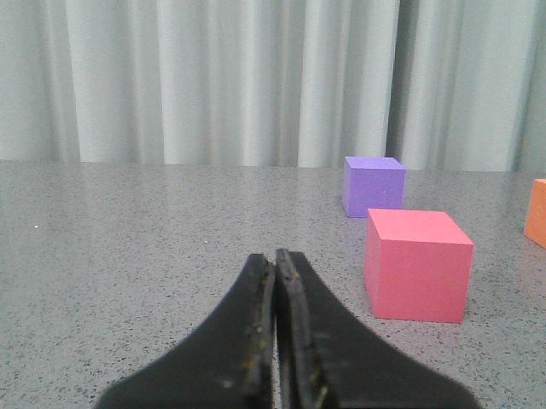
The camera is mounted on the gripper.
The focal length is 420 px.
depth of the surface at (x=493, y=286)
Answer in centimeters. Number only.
34.1
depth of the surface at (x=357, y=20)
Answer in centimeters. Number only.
67.5
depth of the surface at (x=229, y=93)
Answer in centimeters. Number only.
71.1
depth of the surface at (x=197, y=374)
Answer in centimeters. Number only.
6.1
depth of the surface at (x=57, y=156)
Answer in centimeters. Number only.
75.7
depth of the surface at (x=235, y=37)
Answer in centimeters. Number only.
67.7
